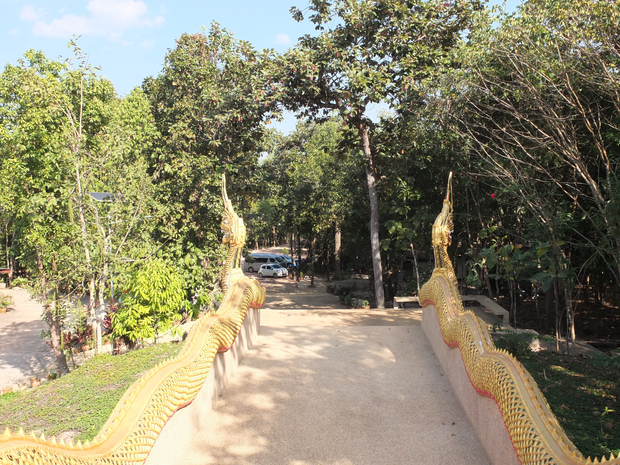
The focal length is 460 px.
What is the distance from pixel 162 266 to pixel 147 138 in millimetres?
4710

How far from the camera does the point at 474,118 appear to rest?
994cm

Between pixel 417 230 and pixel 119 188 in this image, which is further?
pixel 417 230

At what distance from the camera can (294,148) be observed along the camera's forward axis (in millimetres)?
25830

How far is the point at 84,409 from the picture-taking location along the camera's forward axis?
5.48 meters

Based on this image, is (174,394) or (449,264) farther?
(449,264)

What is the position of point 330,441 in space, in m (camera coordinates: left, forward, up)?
(-0.19, 4.26, -1.94)

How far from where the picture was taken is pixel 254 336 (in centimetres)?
717

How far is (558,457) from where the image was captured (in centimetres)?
265

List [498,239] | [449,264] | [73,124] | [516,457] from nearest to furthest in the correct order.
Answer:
1. [516,457]
2. [449,264]
3. [73,124]
4. [498,239]

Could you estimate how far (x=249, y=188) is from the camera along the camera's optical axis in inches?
542

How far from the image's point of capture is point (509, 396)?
3392 mm

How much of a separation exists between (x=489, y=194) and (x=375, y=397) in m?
6.70

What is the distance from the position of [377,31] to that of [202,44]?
5.32 metres

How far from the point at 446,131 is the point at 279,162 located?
16227mm

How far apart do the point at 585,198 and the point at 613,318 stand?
5.53 m

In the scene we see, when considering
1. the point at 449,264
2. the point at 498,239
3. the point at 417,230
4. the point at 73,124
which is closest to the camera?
the point at 449,264

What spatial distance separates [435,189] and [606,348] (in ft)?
18.2

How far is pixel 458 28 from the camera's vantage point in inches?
469

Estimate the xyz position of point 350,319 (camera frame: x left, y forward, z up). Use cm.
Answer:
(-83, 946, -180)

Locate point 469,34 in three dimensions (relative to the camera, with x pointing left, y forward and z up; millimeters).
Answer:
(-3818, 10971, 4745)

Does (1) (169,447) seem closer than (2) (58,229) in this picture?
Yes

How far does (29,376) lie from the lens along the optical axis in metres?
12.0
